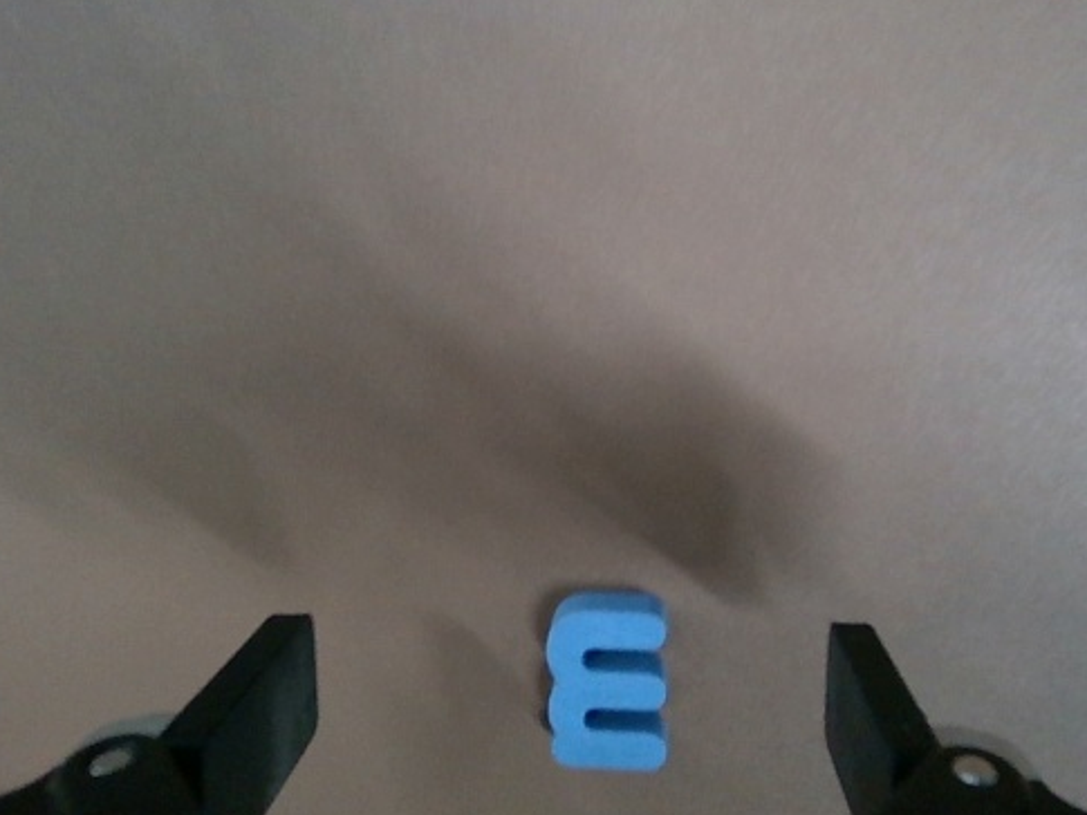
> How much is the width of the blue foam letter? A rough figure will do.
~22 mm.
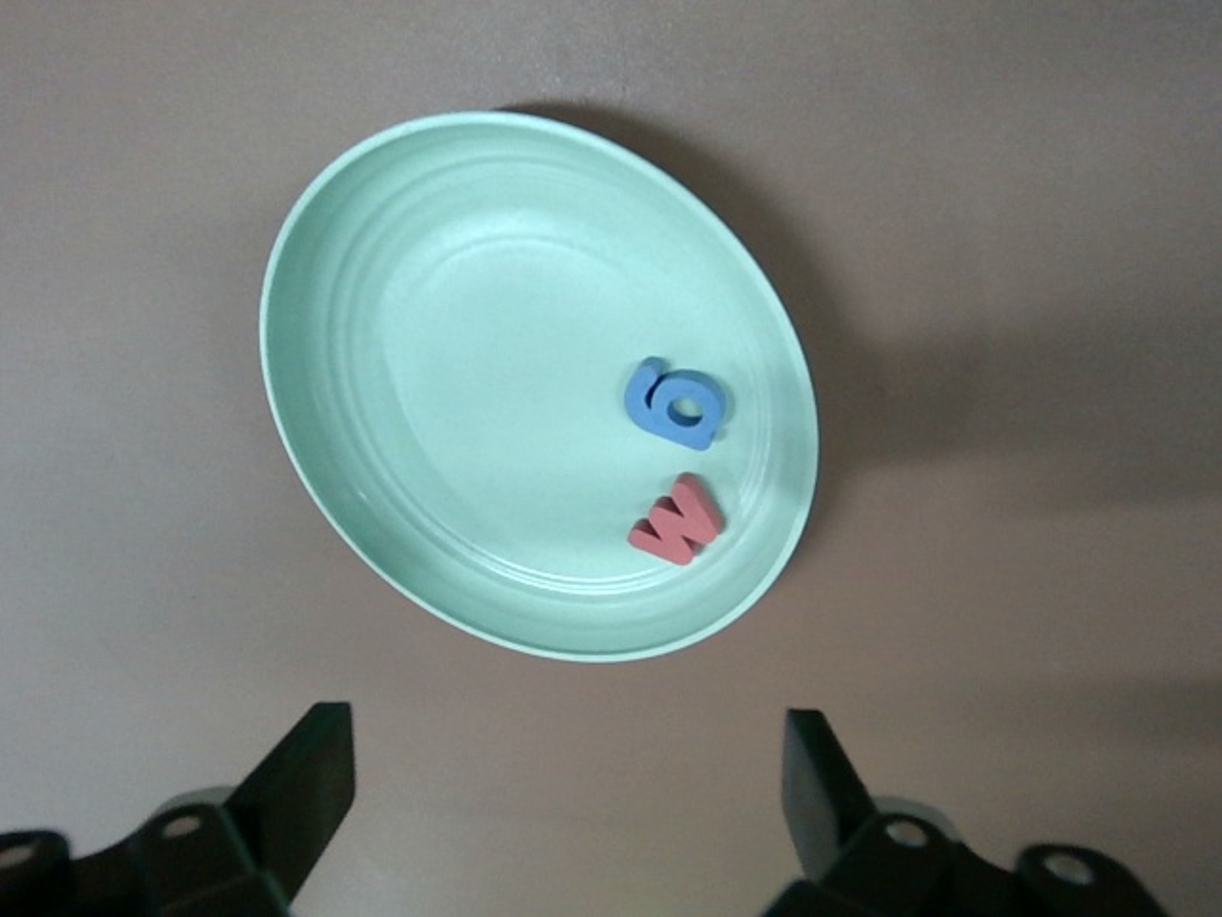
> How much is the width of the green plate? A rough figure will do.
~192 mm.
